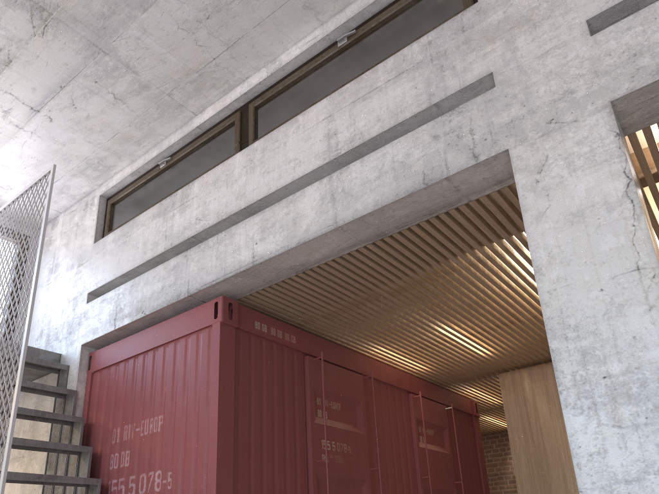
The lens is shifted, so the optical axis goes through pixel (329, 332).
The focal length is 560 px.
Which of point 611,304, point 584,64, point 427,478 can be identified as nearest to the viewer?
point 611,304

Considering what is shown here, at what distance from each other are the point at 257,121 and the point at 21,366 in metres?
2.71

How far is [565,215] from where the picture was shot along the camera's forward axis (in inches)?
110

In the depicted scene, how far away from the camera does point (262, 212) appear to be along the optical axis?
4297 millimetres

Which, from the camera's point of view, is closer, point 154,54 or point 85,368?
point 154,54

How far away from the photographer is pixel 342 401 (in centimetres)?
547

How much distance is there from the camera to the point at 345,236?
3871 mm

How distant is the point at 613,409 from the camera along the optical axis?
95.5 inches

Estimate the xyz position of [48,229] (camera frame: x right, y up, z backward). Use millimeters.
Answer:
(-3363, 1222, -6756)

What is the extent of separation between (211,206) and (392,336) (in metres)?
2.19

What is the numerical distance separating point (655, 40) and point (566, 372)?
66.4 inches

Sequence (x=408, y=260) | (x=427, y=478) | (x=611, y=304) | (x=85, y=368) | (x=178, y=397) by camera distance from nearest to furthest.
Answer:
(x=611, y=304)
(x=408, y=260)
(x=178, y=397)
(x=85, y=368)
(x=427, y=478)

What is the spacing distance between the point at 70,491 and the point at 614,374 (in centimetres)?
445

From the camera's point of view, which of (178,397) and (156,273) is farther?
(156,273)

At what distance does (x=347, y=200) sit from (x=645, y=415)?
7.30 feet

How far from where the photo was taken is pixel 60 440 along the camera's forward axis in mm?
5251

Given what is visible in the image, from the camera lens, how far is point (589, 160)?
279 cm

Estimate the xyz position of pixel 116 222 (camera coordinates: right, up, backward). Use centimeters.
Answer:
(-225, 116, -596)

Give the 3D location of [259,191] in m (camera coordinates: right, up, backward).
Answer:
(-0.54, 1.10, -4.39)

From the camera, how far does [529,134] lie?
9.97ft

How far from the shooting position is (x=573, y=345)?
2.60 m

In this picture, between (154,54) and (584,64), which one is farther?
(154,54)

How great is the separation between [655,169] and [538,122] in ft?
3.20
